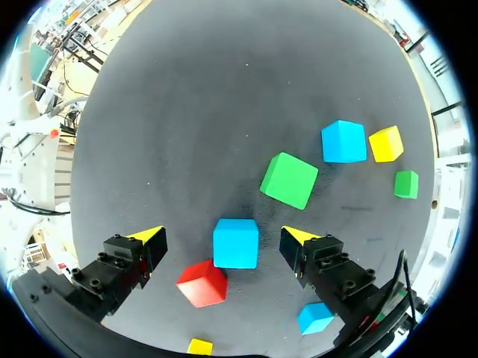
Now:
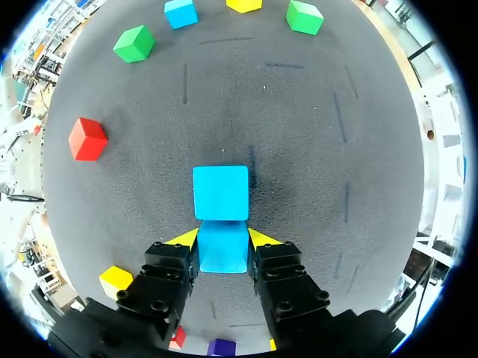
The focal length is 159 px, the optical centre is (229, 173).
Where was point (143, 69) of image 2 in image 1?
[286, 220]
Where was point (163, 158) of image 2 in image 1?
[285, 302]
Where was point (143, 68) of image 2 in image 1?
[286, 218]
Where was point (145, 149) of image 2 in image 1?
[272, 296]
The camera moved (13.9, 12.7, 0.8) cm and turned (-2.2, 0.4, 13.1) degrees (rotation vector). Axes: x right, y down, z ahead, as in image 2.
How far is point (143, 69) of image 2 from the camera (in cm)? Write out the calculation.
In image 1: (286, 220)
Lens distortion: too large to triangulate
Depth ≈ 11.5 cm
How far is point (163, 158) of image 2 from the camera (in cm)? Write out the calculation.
In image 1: (285, 302)
Lens distortion: too large to triangulate
Depth ≈ 11.6 cm
